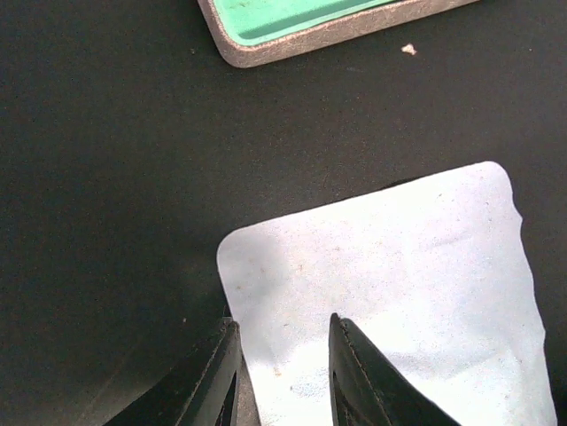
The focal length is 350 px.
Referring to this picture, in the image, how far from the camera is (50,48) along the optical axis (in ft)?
0.353

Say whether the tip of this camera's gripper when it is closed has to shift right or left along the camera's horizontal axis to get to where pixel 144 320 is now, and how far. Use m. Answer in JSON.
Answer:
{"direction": "left", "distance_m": 0.047}

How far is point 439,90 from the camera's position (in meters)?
0.148

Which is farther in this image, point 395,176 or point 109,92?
point 395,176

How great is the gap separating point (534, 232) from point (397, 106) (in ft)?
0.297

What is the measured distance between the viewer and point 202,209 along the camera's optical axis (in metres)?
0.120

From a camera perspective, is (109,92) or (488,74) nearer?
(109,92)

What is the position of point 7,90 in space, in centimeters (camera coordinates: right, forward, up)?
(-8.4, 10.4, 3.8)

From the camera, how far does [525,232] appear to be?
15.9cm

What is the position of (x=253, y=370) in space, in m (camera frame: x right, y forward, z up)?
(-0.011, 0.123, -0.055)

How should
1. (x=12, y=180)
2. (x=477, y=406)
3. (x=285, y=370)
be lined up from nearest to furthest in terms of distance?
(x=12, y=180) < (x=285, y=370) < (x=477, y=406)

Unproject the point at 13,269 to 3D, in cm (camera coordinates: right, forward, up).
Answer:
(-8.2, 10.4, -1.6)

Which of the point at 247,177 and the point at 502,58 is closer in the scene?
the point at 247,177

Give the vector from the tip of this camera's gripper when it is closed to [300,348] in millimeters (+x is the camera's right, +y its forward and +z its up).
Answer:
(5, 33, -16)

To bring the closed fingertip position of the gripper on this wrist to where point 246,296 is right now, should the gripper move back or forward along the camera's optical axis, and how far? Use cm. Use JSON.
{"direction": "forward", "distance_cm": 2.8}

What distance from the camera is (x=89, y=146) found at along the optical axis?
0.362ft

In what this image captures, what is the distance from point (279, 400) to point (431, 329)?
6.9 cm

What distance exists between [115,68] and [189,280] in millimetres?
74

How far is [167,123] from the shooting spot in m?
0.117

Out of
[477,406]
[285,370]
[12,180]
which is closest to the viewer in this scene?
[12,180]

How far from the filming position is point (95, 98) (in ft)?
0.364

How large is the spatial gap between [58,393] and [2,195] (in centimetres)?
6.3

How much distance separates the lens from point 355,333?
0.266ft

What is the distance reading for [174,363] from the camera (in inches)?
4.58

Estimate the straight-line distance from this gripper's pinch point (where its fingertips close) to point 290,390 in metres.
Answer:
0.044

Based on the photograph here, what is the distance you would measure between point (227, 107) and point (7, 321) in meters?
0.096

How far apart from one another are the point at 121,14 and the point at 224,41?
3.8cm
